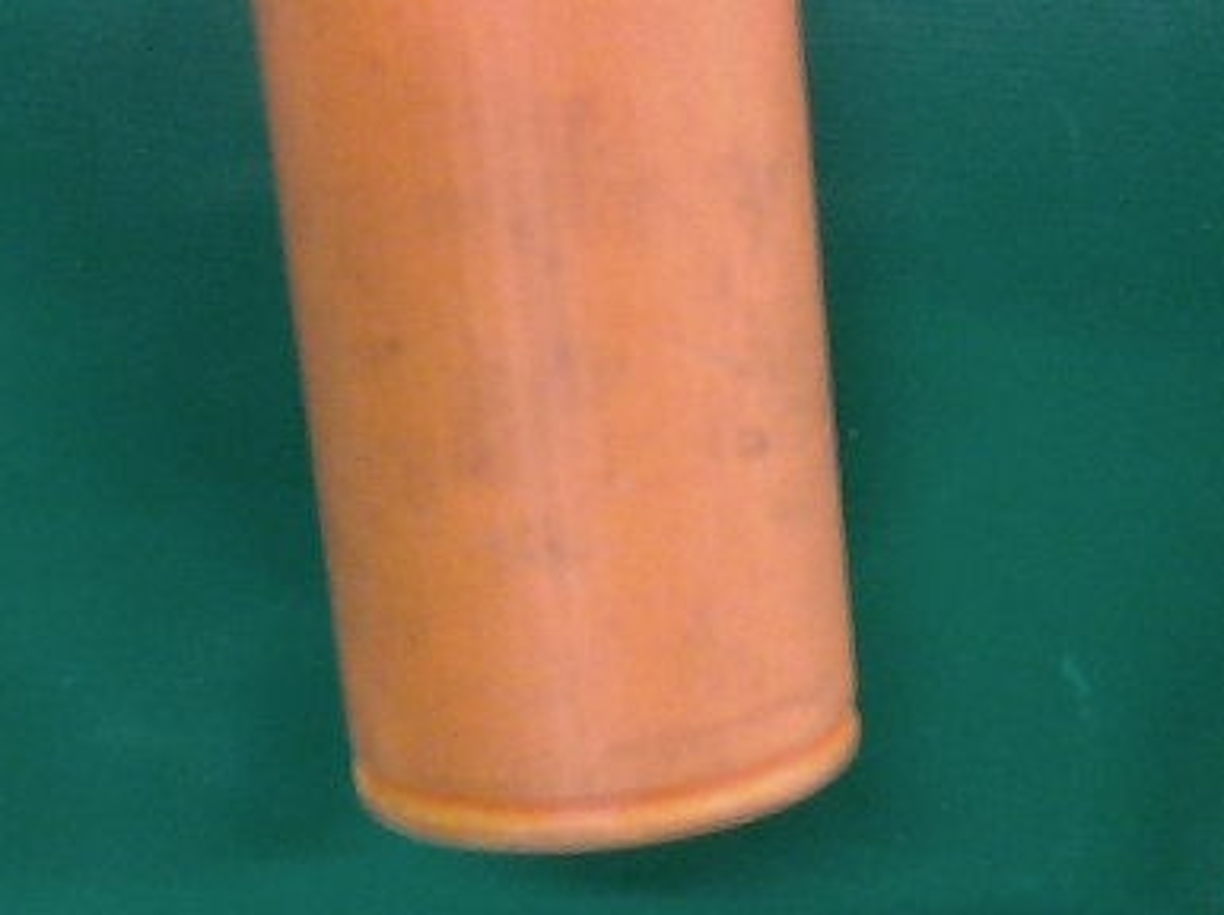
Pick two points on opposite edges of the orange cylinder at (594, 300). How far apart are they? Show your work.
True span ≈ 4.4 cm
Edge pixels: (299, 335), (817, 274)
Span in pixels = √((817 - 299)² + (335 - 274)²) = 522 px
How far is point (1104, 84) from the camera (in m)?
0.143
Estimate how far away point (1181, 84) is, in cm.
14.2
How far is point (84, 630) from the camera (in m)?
0.150
